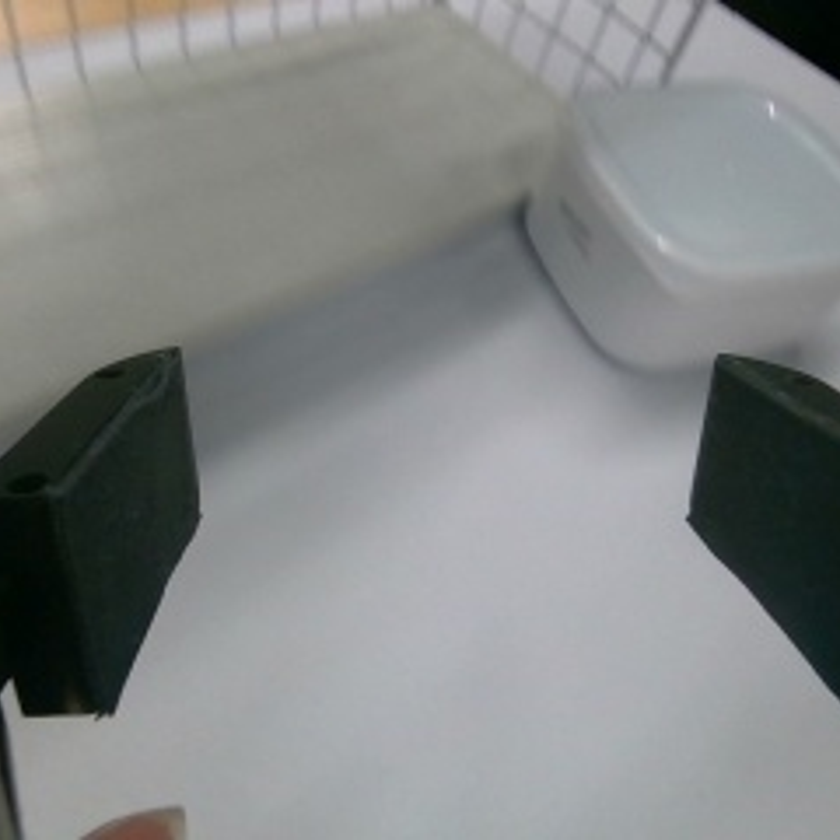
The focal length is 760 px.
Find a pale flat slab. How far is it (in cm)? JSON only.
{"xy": [92, 194], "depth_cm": 29.4}
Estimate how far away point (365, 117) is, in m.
0.355
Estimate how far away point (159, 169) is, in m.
0.309
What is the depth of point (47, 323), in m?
0.256
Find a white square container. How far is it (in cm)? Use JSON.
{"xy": [712, 211], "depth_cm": 27.5}
